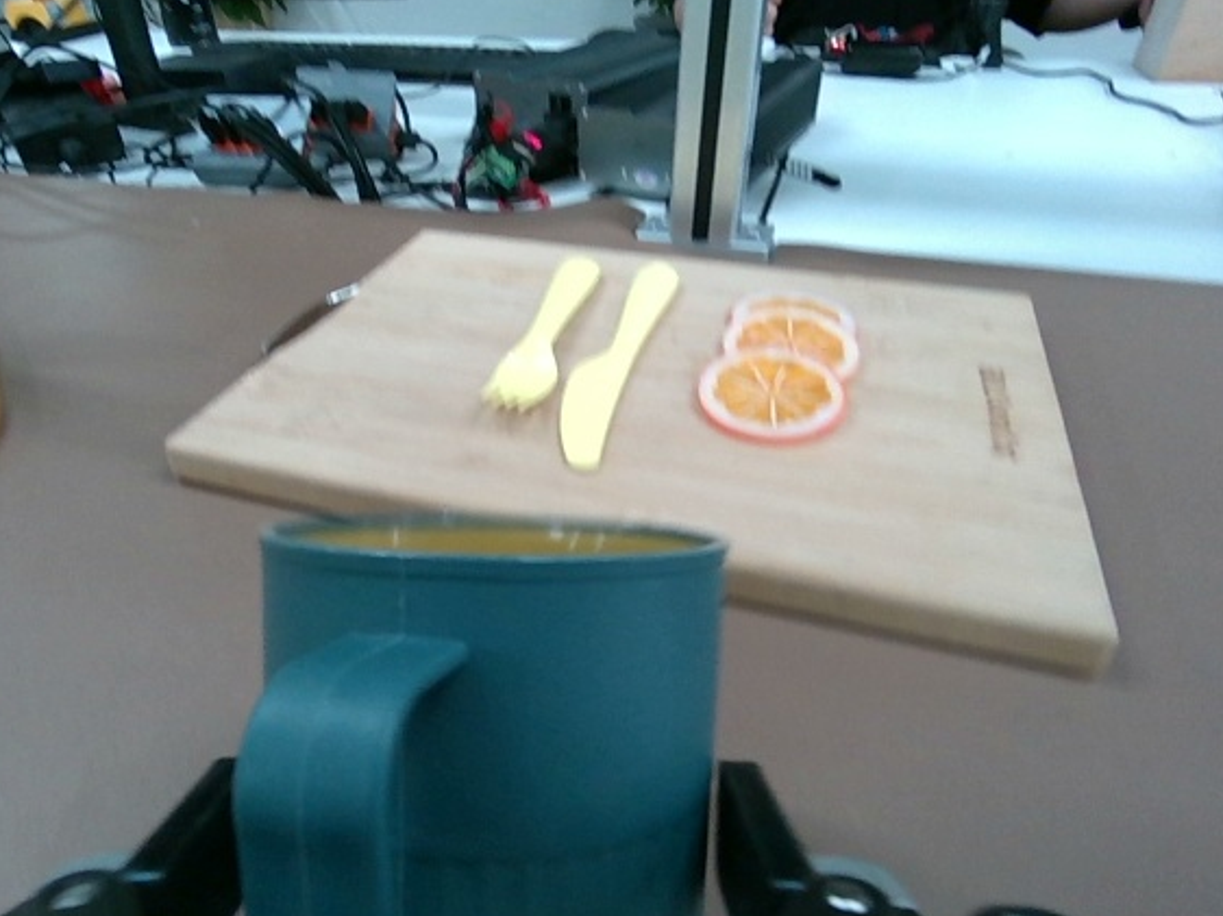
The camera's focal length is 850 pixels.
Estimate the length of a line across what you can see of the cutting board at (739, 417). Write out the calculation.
Actual size ≈ 32.3 cm
Endpoints: (317, 326), (1081, 492)
Apparent size = √((1081 - 317)² + (492 - 326)²) = 782 px
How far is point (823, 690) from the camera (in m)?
0.242
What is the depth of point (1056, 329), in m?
0.415
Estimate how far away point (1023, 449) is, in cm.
30.7
